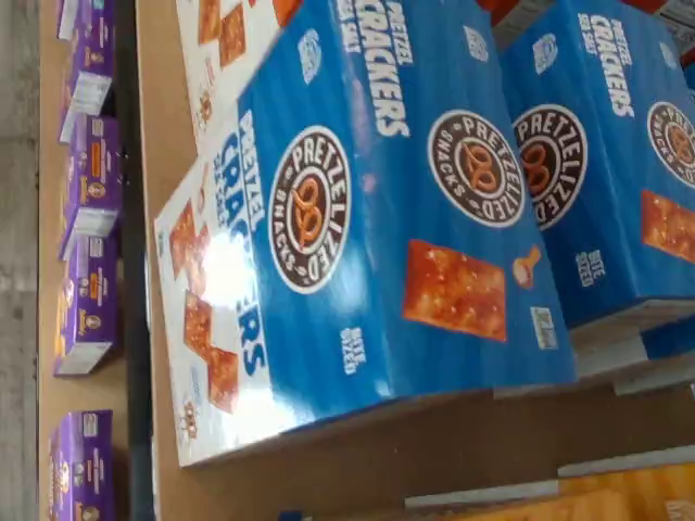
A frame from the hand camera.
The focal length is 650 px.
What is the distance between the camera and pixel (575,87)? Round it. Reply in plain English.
Looking through the camera, pixel (575,87) is about 28 centimeters away.

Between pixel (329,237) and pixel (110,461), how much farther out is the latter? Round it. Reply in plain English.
The camera's distance to pixel (110,461) is greater than its distance to pixel (329,237) by 53 centimeters.

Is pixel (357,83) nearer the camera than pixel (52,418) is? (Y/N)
Y.

